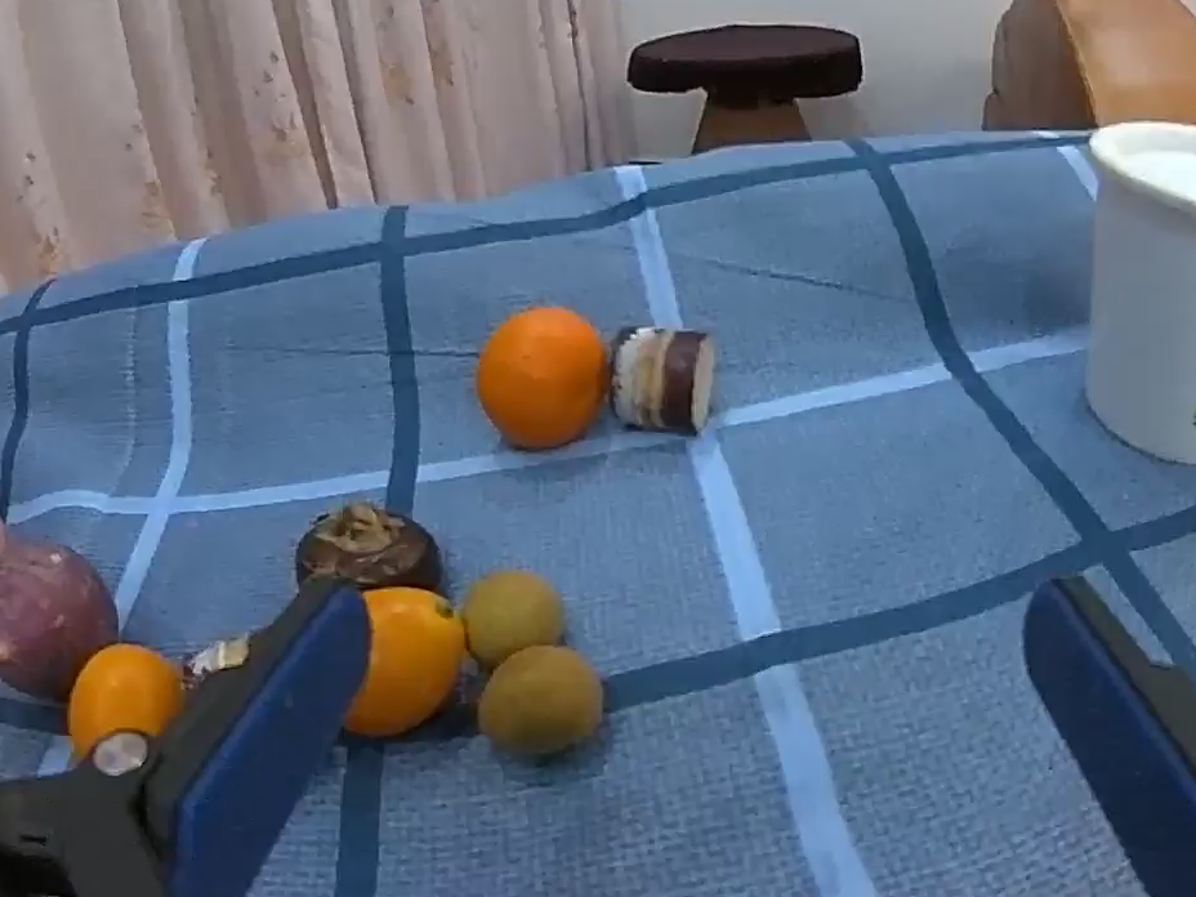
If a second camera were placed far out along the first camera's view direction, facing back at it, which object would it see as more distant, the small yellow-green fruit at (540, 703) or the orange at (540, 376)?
the small yellow-green fruit

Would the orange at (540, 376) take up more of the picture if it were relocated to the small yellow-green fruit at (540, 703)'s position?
yes

